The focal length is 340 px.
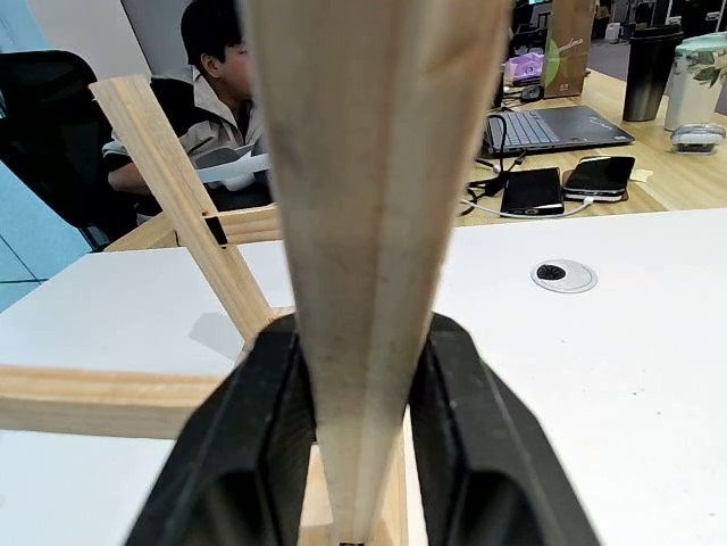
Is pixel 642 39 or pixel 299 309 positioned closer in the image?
pixel 299 309

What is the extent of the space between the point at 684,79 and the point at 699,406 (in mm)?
691

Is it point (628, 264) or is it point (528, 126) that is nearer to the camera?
point (628, 264)

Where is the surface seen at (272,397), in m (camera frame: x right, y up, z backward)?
(-0.016, -0.018, -0.060)

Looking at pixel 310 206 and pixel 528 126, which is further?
pixel 528 126

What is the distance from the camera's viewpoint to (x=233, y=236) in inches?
10.07

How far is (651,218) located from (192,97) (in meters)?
1.060

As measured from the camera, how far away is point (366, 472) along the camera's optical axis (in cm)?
9.7

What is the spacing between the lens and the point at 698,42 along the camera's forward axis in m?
0.577

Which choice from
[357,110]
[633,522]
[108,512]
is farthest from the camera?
[108,512]

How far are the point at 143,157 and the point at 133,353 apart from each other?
21.7cm

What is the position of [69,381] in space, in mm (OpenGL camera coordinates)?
(-99, -29, -116)

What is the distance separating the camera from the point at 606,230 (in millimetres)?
401

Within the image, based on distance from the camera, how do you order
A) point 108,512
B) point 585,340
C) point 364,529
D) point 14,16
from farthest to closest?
point 14,16 → point 585,340 → point 108,512 → point 364,529

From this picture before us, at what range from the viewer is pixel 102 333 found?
0.385 m

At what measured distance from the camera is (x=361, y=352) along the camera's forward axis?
65mm

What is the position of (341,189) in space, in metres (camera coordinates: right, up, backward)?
(-0.003, 0.015, -0.049)

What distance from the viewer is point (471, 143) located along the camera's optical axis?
4.5cm

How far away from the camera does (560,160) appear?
2.036 feet

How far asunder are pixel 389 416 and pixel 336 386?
16 millimetres

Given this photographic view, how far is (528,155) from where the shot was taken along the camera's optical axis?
0.662 meters

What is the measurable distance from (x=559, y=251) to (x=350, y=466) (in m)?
0.373
